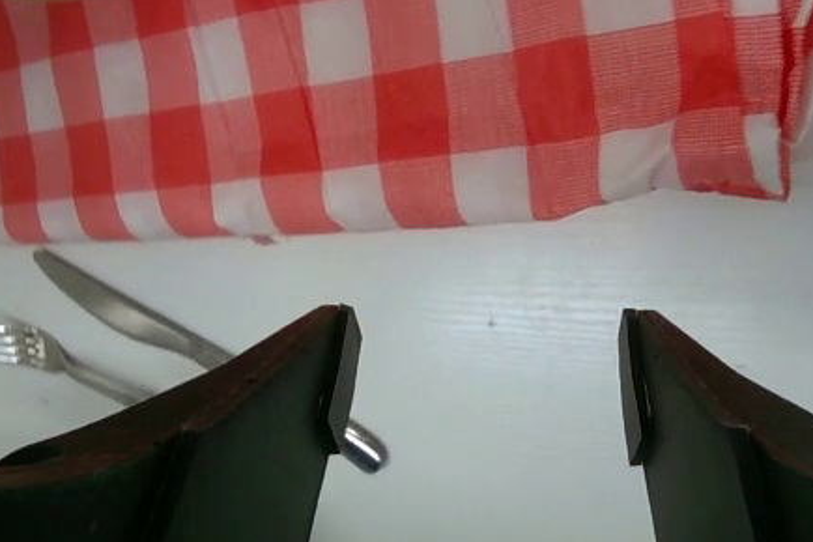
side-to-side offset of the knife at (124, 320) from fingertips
20.1 cm left.
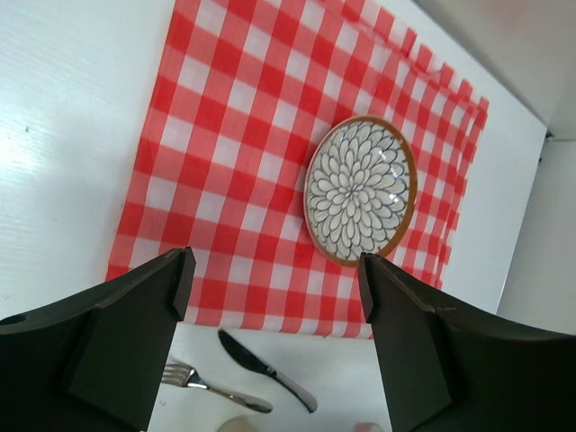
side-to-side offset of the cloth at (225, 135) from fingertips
6.6 cm left.
